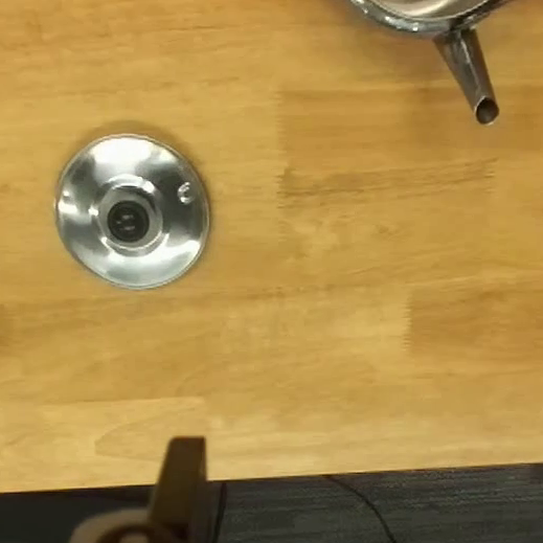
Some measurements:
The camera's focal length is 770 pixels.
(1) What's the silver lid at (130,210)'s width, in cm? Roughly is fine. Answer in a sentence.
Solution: In reality, the silver lid at (130,210) is 9 cm wide.
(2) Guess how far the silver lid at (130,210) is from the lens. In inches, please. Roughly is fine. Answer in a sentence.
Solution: The z-distance from the camera to the silver lid at (130,210) is 18 in.
